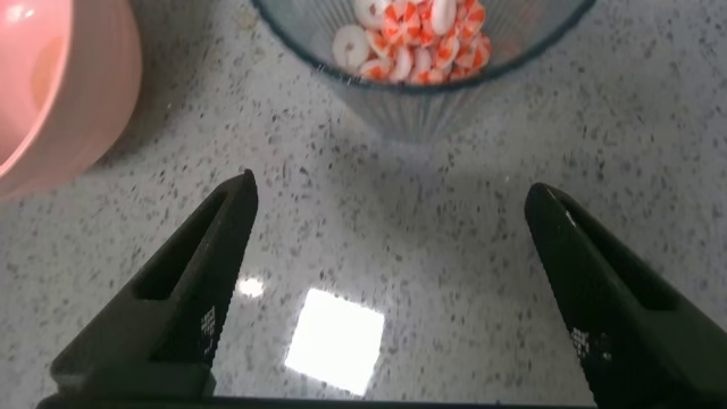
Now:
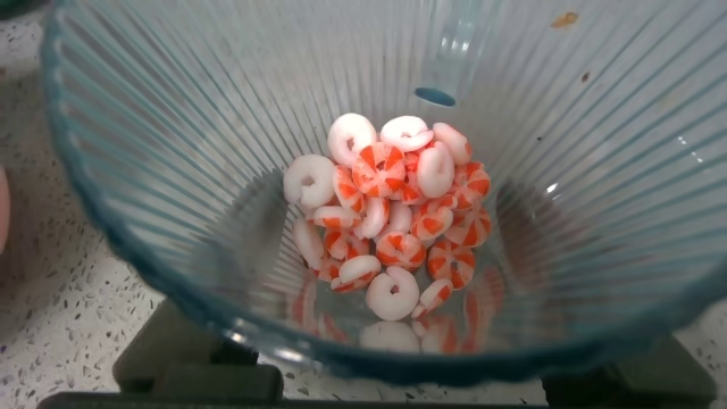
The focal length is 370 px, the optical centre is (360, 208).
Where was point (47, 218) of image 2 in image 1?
[157, 43]
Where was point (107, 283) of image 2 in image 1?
[217, 90]
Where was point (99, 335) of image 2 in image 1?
[220, 129]
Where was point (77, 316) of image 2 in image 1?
[202, 115]
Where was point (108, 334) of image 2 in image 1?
[226, 127]
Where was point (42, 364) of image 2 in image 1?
[187, 148]
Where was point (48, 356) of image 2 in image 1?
[189, 143]
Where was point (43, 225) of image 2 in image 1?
[156, 49]
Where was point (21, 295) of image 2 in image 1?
[156, 104]
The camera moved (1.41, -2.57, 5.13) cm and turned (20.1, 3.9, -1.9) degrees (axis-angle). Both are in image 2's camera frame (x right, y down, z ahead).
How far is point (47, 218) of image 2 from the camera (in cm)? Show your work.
Same point in image 1: (157, 43)
Lens distortion: small
With the camera's turn undone = (157, 43) rotated by (-20.1, -3.9, 1.9) degrees = (146, 173)
Parallax in x = 146 − 47 = 99 px
Pixels from centre = 146 − 360 = -214 px
Depth = (focal length × move right − pixels from centre × move ahead) ÷ parallax = (370 × 1.41 − (-214) × 5.13) ÷ 99 = (521.7 − (-1097.82)) ÷ 99 = 1619.52 ÷ 99 = 16.4 cm
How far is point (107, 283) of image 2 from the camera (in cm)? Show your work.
Same point in image 1: (217, 90)
Lens distortion: small
With the camera's turn undone = (217, 90) rotated by (-20.1, -3.9, 1.9) degrees = (197, 217)
Parallax in x = 197 − 107 = 90 px
Pixels from centre = 197 − 360 = -163 px
Depth = (focal length × move right − pixels from centre × move ahead) ÷ parallax = (370 × 1.41 − (-163) × 5.13) ÷ 90 = (521.7 − (-836.19)) ÷ 90 = 1357.89 ÷ 90 = 15.1 cm
